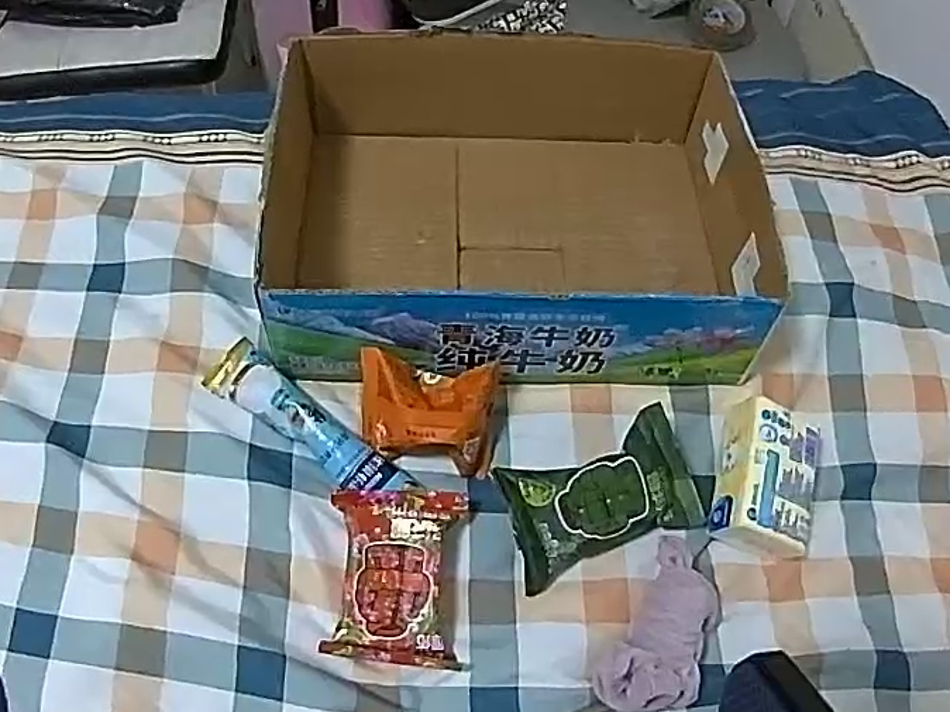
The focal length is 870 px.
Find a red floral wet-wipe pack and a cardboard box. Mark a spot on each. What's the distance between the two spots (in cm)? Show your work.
Red floral wet-wipe pack: pixel (396, 535), depth ≈ 58.5 cm
Cardboard box: pixel (537, 203), depth ≈ 75.1 cm
Gap in the image plane ≈ 29.8 cm
Depth gap = 75.1 - 58.5 = 16.6 cm
Straight-line distance = √(gap in the image plane² + depth gap²) = √(29.8² + 16.6²) = 34.1 cm
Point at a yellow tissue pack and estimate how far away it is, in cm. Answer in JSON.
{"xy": [764, 496], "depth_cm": 57.4}
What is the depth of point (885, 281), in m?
0.688
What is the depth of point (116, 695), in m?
0.543
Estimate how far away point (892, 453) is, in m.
0.625
